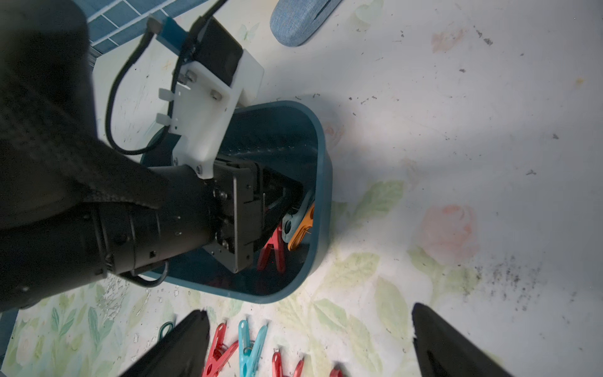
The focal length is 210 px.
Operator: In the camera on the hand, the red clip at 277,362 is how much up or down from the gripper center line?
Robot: Down 14.3 cm
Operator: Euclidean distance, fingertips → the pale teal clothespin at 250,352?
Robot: 17.4 cm
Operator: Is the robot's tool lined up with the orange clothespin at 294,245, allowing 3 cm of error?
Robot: No
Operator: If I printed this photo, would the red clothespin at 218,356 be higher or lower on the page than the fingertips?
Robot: Lower
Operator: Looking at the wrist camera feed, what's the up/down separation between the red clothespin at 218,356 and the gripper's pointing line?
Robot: Down 16.6 cm
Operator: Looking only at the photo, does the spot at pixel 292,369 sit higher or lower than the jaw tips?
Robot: Lower
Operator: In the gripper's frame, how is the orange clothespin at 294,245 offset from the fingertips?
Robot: Left 1.2 cm / down 5.8 cm / forward 11.7 cm
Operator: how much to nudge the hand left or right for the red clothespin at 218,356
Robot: Left 9.6 cm
